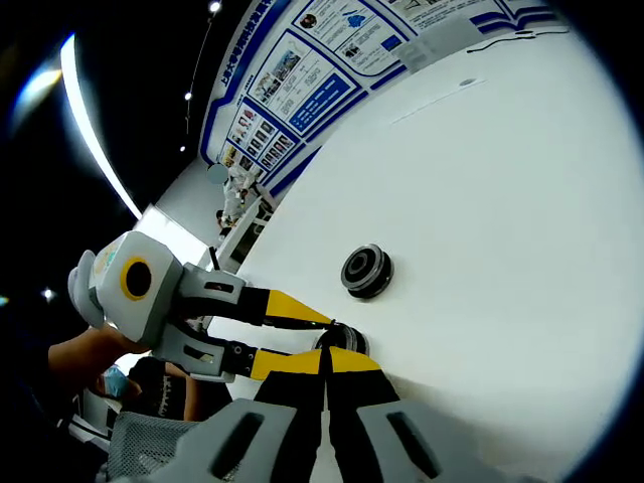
Operator: From where this photo was taken, how far away is the spot at pixel [305, 340] in centimeters? Round it.
Robot: 19 cm.
Operator: Please compute the straight-line distance between the spot at pixel [322, 273] and the spot at pixel [249, 222]. [centimeters] Round it.
Robot: 190 cm.
Operator: I want the one farther from the camera, the spot at pixel [249, 222] or the spot at pixel [339, 275].
Robot: The spot at pixel [249, 222].
Operator: Guess how far the spot at pixel [375, 182] is from the lens. [centimeters] Round it.
Robot: 28 cm.
Operator: Identify the one closer to the camera: the spot at pixel [299, 152] or the spot at pixel [322, 273].
Robot: The spot at pixel [322, 273].
Operator: Could you tell me how far apart the spot at pixel [339, 275] and the spot at pixel [299, 152] really are in centimeters? Round it.
Robot: 305 cm.
Operator: What is the depth value of the spot at pixel [449, 120] in centimeters? Round it.
Robot: 22 cm.
